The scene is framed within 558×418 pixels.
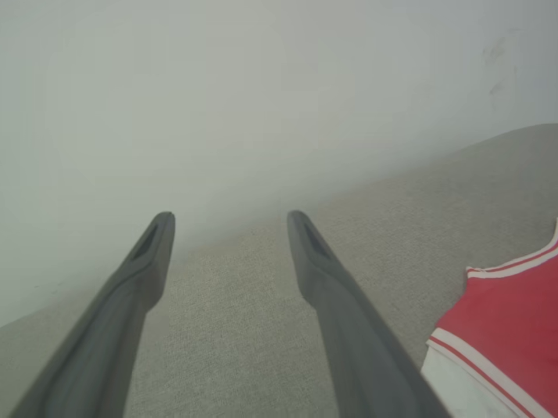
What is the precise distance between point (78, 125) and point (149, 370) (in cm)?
39.7

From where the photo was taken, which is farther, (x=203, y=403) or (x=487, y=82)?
(x=487, y=82)

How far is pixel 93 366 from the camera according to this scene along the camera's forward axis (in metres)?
0.052

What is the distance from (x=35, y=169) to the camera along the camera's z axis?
16.86 inches

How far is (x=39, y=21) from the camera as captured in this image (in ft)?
1.137

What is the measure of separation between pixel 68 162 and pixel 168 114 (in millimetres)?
192

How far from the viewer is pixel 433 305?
0.278 metres

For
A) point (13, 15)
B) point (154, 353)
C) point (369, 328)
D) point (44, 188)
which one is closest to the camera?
point (369, 328)

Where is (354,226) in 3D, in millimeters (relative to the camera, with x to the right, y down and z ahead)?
(99, 23, 396)

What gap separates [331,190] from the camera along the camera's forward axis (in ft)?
2.207

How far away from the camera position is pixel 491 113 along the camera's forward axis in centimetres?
74.3

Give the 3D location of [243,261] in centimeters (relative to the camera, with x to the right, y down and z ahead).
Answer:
(-4.7, 6.9, 37.3)

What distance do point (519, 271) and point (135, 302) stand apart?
0.351 metres

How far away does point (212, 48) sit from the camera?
0.450 metres

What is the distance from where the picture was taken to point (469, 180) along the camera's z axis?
1.455 feet

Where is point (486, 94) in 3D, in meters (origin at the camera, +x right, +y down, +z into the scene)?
(0.492, -0.272, 0.710)

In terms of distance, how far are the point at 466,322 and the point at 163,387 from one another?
0.269 meters

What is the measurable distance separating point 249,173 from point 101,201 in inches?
11.48

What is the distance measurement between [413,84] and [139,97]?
0.552m

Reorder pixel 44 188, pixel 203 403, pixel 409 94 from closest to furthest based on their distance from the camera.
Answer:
pixel 203 403, pixel 44 188, pixel 409 94

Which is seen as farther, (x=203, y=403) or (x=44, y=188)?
(x=44, y=188)

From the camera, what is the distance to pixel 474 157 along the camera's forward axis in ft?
1.661

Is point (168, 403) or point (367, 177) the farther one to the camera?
point (367, 177)
